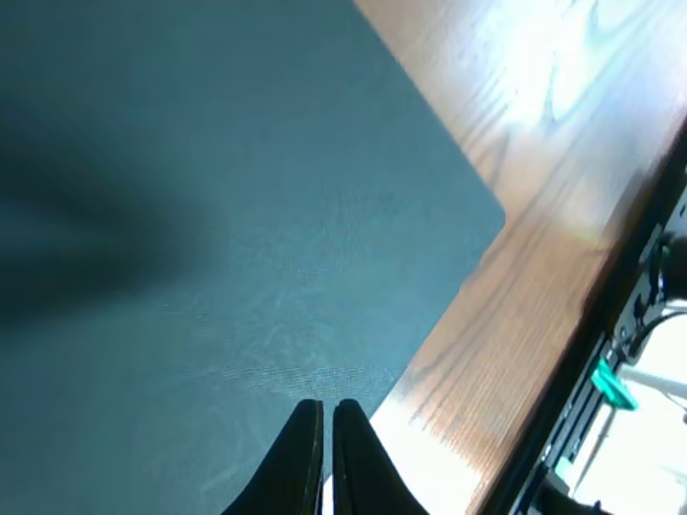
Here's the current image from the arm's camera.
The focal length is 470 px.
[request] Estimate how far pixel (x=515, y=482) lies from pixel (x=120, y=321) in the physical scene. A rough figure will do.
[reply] 0.35 m
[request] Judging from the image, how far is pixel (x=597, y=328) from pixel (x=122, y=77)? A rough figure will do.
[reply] 0.43 m
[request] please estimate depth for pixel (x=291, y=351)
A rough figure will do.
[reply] 0.24 m
